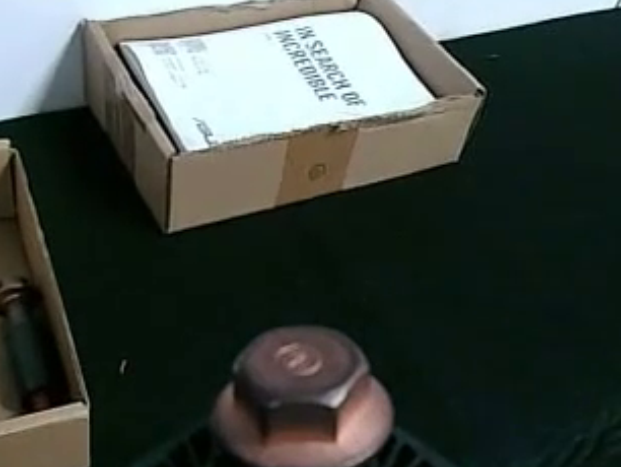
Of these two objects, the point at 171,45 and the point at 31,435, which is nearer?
the point at 31,435

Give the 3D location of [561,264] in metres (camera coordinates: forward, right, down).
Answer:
(0.477, 0.133, 0.016)

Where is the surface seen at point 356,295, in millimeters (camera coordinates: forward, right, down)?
(441, 22, 30)

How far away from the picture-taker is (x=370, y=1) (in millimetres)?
563

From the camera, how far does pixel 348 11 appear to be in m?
0.57

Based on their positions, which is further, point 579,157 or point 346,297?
point 579,157

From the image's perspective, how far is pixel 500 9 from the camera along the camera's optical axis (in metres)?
0.63

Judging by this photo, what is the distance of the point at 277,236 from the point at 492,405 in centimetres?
13.6

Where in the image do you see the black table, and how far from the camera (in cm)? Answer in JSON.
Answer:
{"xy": [583, 317], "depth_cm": 45.2}

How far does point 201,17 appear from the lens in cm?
51.9

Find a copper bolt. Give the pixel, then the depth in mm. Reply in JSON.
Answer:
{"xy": [309, 419], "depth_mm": 110}

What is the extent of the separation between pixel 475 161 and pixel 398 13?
10.0cm

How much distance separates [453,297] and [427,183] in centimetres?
8.3

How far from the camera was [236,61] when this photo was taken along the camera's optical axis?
0.51 meters

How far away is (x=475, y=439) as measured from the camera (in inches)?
15.39

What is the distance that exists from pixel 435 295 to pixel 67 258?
17.4 cm

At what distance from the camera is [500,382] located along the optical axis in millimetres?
415

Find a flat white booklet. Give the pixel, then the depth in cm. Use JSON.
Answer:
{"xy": [281, 82], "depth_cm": 50.2}

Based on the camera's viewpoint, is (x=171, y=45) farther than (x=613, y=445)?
Yes

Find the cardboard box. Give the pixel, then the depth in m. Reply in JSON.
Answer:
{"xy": [45, 297], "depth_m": 0.388}

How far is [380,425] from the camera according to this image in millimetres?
113
